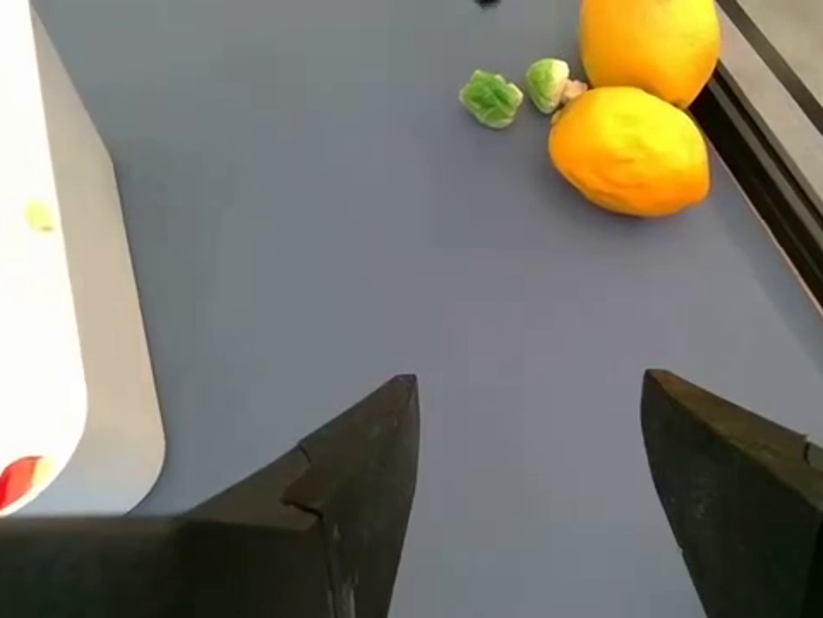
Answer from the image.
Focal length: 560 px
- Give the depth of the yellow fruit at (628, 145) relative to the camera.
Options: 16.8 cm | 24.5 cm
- 24.5 cm
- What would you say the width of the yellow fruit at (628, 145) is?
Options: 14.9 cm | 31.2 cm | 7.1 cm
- 7.1 cm
